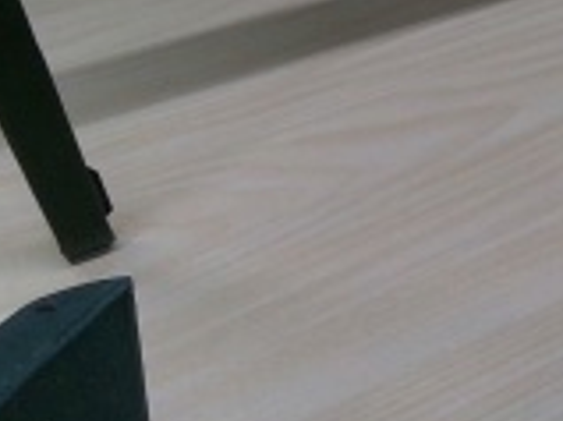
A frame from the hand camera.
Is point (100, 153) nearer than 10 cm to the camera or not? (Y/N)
N
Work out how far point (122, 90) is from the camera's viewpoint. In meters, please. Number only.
0.309
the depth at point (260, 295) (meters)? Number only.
0.204
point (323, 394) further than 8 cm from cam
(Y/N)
Y
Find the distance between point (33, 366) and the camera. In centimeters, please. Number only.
8.0
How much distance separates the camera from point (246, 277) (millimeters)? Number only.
211
